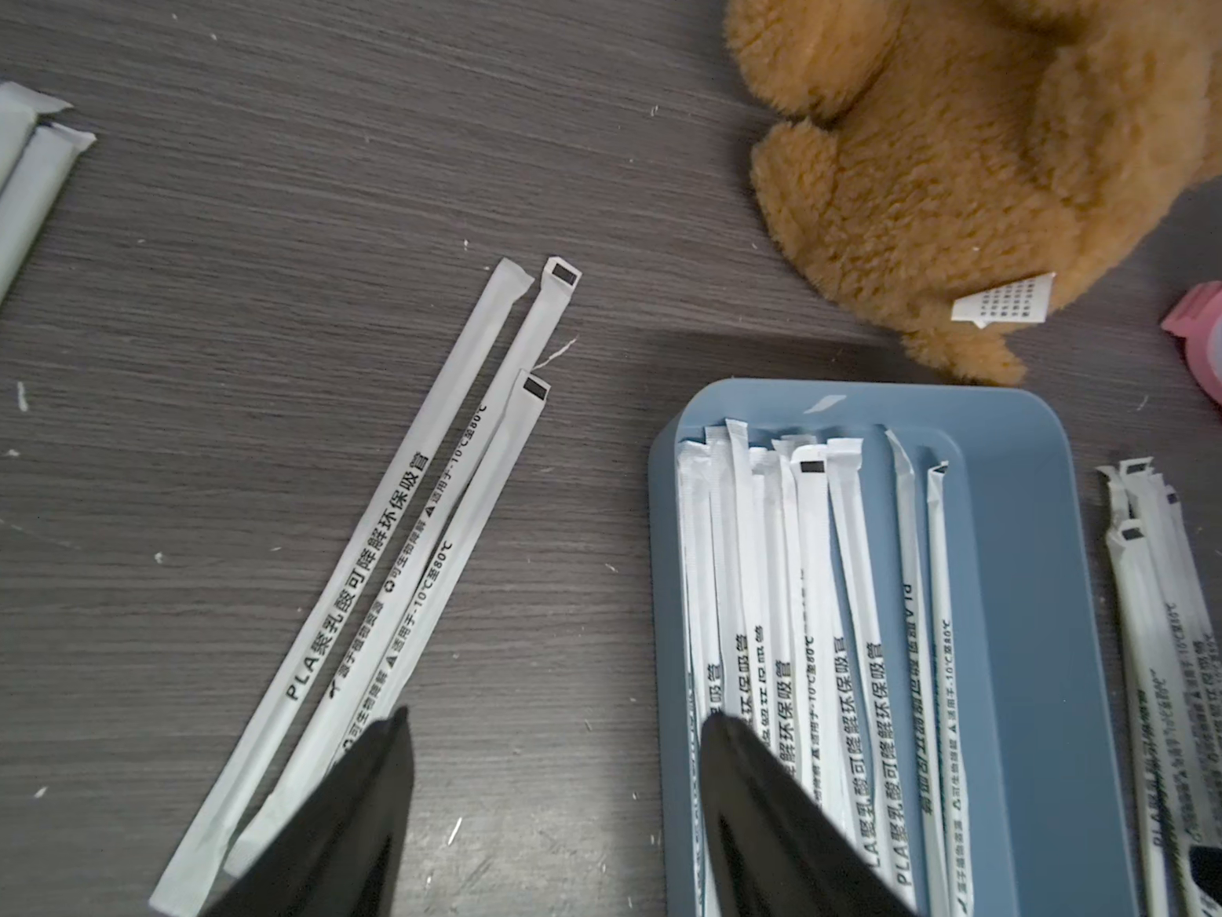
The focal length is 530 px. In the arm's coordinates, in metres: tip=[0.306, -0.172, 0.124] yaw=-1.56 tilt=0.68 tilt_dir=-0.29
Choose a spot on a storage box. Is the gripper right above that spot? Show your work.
Storage box: pixel (1052, 874)
Going straight down, the gripper lands at: (474, 650)
Offset right in the image ≈ 0.238 m
Offset up in the image ≈ -0.089 m
Image right, in the arm's axes = (cos(yaw), sin(yaw)) = (cos(-1.56), sin(-1.56)) = (0.011, -1.000)
Image up, in the arm's axes = (-sin(yaw), cos(yaw)) = (1.000, 0.011)
Move = offset right * image right + offset up * image up = 0.238 * (0.011, -1.000) + (-0.089) * (1.000, 0.011) = (-0.086, -0.239) m
Target = tip + move = (0.306, -0.172) + (-0.086, -0.239) = (0.220, -0.411) m
Distance to move = sqrt((-0.086)^2 + (-0.239)^2) = 0.254 m
Lined up (within 0.02 m)? 0.254 >= 0.02, so no
